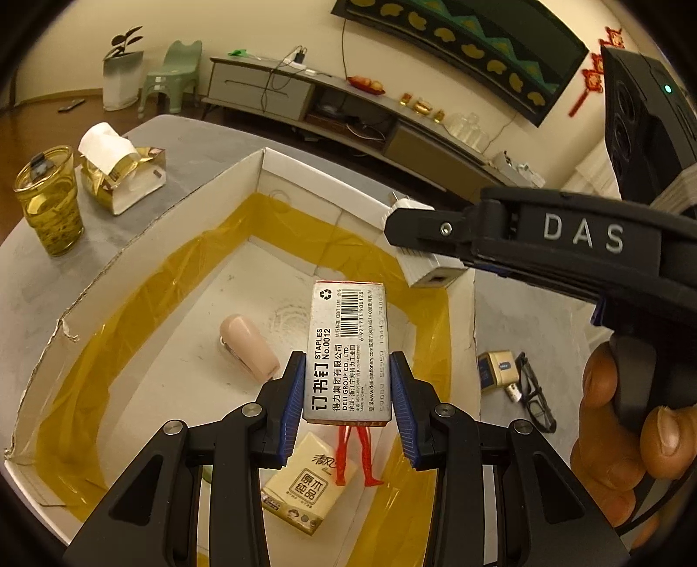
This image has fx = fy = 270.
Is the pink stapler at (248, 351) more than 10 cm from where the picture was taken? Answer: Yes
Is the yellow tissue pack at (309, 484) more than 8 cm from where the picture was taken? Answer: Yes
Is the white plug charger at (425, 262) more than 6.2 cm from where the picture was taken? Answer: Yes
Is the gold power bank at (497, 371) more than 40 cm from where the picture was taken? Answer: No
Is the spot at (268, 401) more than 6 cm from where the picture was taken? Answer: Yes
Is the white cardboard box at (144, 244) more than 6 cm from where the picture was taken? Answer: Yes
